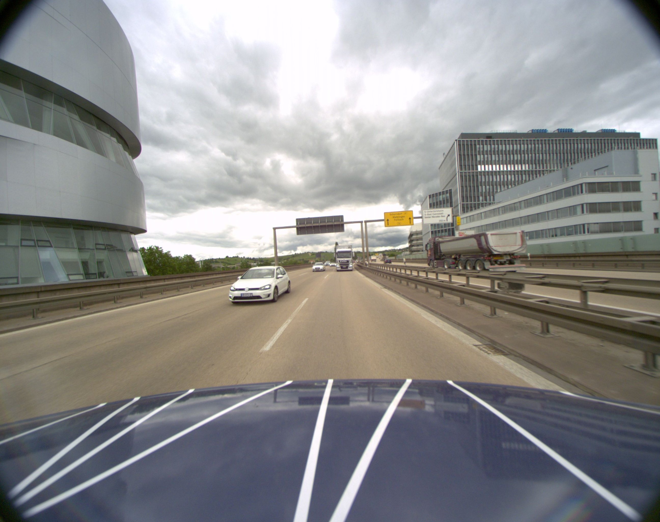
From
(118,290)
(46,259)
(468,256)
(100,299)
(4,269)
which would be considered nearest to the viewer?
(100,299)

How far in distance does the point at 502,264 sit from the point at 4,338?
69.6 ft

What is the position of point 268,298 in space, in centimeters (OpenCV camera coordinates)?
(-237, 130, 874)

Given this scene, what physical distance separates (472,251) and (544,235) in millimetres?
4711

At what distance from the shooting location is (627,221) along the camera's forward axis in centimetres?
4287

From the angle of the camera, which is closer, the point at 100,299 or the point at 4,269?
the point at 100,299

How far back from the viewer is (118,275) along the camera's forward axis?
29.8 metres

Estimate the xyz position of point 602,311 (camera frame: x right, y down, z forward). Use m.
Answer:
(6.33, 1.11, 5.41)

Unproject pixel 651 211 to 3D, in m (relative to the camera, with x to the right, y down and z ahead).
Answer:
(60.05, -9.68, 43.46)

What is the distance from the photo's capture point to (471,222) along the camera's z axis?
230ft

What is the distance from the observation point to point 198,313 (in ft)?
27.4

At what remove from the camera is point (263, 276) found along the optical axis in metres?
11.5

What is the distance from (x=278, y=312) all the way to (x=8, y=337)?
699 cm

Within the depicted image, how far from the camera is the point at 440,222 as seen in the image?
3654 centimetres

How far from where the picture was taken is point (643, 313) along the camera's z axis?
5.04 metres

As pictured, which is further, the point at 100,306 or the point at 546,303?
the point at 100,306

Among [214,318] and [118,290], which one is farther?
[118,290]

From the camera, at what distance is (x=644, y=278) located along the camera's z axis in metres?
10.8

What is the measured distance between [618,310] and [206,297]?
14942 millimetres

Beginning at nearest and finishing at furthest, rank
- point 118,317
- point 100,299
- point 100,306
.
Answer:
point 118,317 < point 100,299 < point 100,306

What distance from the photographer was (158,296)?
13054mm

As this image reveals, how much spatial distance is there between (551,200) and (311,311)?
2453 inches

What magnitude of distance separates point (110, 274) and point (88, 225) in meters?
6.12
